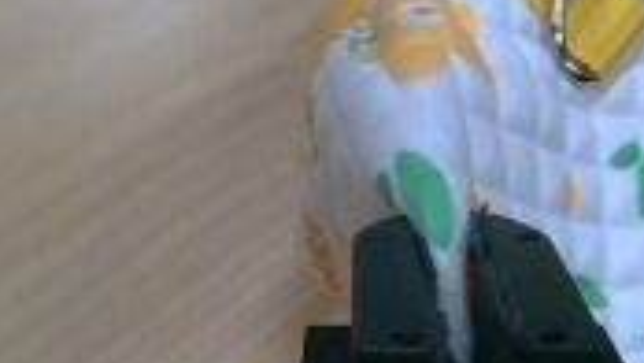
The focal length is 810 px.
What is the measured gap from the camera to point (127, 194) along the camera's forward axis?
0.227 metres

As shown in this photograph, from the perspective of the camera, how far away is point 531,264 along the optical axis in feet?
0.292

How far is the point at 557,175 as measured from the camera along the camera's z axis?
12.9 centimetres

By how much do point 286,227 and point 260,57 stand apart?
68 millimetres

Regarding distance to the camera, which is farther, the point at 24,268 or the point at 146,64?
the point at 146,64

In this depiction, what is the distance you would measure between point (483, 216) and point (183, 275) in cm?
12.6

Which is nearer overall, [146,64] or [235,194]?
[235,194]

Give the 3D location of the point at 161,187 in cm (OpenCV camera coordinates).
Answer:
(-4.5, 0.2, 23.0)

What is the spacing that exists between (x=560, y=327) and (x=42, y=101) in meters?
0.204

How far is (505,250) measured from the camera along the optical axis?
0.092m

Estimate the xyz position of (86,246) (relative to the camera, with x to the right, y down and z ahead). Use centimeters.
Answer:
(-6.2, 1.7, 21.5)

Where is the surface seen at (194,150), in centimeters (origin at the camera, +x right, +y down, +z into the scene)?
(-3.7, -0.9, 23.9)

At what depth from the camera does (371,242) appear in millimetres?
95

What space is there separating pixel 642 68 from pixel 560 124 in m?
0.031

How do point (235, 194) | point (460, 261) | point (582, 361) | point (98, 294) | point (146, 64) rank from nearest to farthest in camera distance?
point (582, 361) < point (460, 261) < point (98, 294) < point (235, 194) < point (146, 64)

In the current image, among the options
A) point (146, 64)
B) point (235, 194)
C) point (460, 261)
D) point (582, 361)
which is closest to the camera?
point (582, 361)

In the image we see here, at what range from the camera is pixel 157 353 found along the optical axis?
7.78 inches

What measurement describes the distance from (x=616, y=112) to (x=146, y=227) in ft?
0.421

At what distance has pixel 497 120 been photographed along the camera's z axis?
120mm

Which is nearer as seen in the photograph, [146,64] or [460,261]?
[460,261]

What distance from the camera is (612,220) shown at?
135mm

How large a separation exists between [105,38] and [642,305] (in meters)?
0.194

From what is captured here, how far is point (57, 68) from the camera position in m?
0.256
